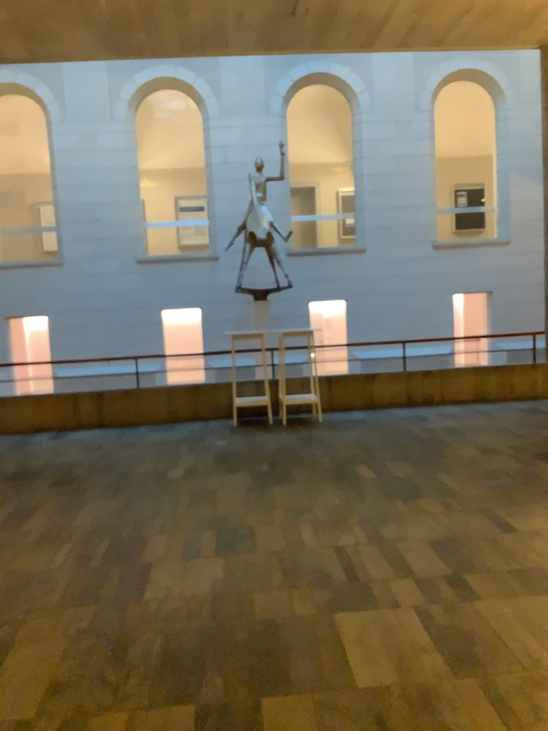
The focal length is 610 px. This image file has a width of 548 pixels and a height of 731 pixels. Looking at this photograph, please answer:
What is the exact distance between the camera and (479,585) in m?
3.23

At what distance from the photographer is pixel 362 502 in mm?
4551

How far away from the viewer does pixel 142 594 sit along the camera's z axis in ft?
10.8

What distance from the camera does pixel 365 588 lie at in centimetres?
325

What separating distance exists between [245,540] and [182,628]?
1.08 metres

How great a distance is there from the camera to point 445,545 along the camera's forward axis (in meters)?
3.74

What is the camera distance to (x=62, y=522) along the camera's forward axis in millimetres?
4430

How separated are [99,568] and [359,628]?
5.35 ft

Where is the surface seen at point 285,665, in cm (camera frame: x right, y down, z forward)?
(5, 131, 261)

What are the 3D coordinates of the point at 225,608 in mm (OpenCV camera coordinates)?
(-239, 1268, 3094)

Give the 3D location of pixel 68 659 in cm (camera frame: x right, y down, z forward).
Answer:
(-91, 134, 271)

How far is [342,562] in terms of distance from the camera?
3570mm

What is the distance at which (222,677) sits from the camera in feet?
8.37

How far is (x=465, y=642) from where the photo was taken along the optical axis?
8.89 feet
